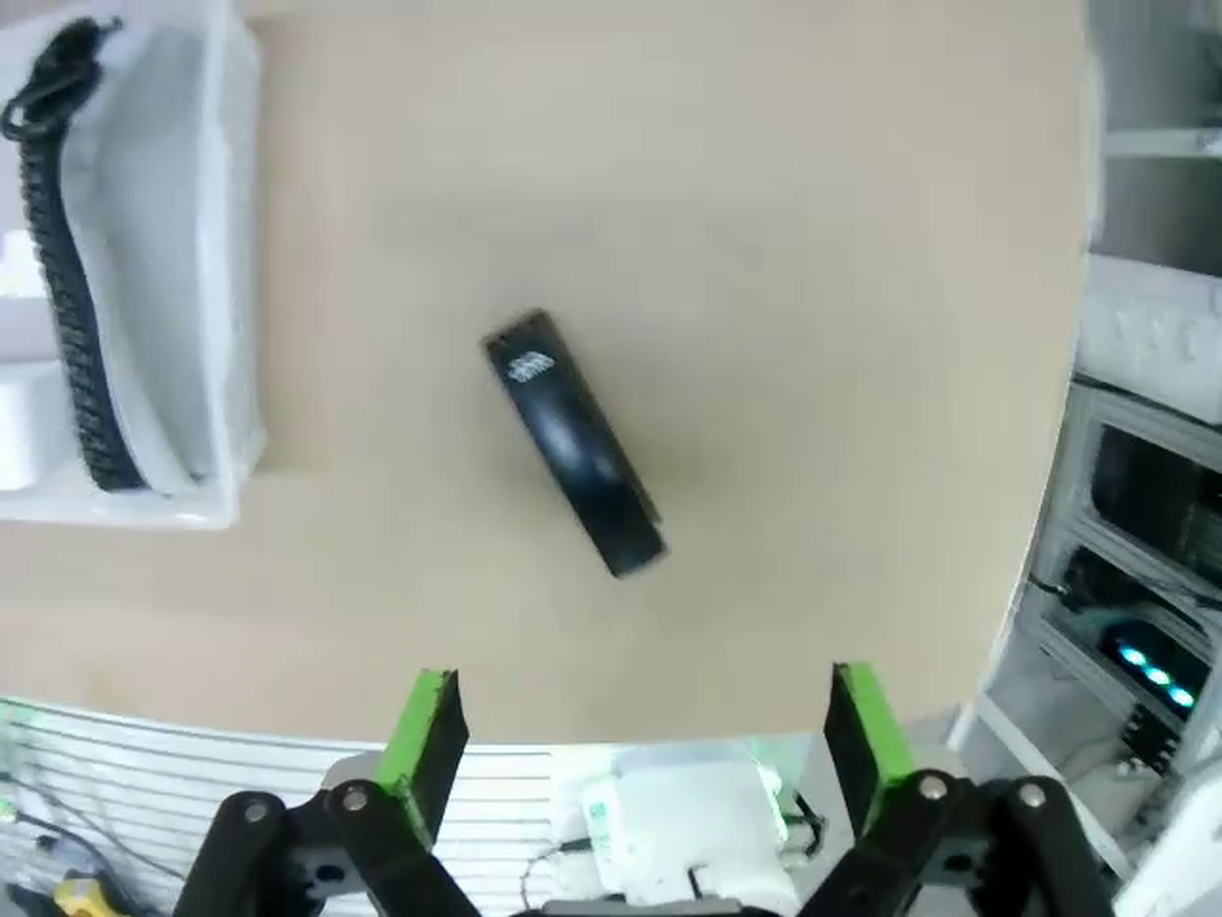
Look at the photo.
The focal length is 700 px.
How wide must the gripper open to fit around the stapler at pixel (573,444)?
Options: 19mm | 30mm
30mm
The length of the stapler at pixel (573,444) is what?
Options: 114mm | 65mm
114mm
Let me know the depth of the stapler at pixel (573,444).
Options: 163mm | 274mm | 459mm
274mm
